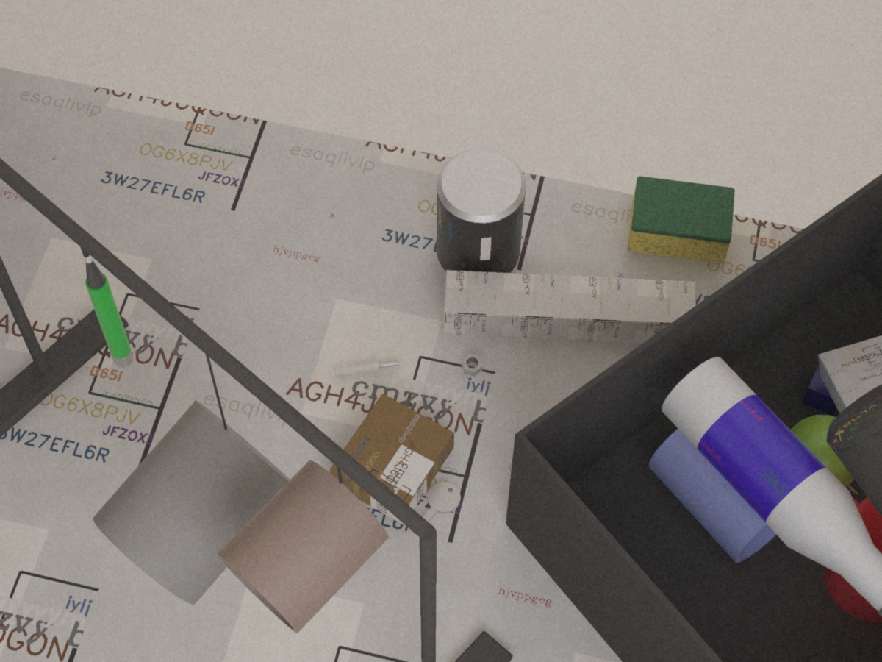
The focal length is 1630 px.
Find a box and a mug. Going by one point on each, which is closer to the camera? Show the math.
Box: pixel (562, 306), depth: about 137.6 cm
Mug: pixel (303, 545), depth: about 95.2 cm
Compare the depths: 95.2 < 137.6
Answer: mug
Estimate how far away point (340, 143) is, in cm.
150.3
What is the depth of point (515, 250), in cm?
140.7
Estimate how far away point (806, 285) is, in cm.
136.1
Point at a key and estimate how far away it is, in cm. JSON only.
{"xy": [442, 499], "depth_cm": 132.9}
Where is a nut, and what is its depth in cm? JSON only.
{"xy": [472, 359], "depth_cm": 139.0}
